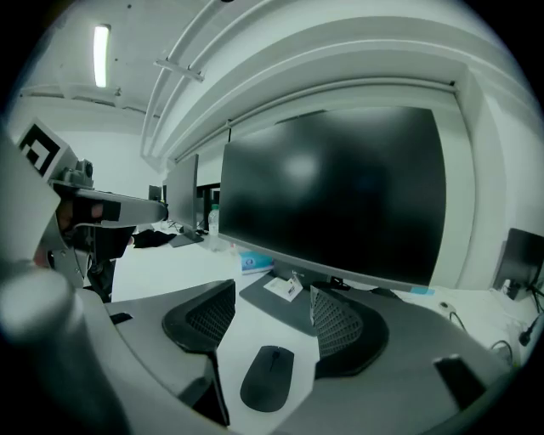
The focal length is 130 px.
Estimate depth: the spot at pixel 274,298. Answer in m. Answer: 0.282 metres
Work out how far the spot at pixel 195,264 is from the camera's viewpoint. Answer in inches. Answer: 16.8 inches
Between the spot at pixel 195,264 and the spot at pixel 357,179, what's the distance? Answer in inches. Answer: 21.5 inches
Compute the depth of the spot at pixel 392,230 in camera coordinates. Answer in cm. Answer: 15.4 centimetres
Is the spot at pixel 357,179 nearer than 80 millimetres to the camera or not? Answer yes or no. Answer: no
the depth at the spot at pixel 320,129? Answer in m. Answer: 0.209 metres
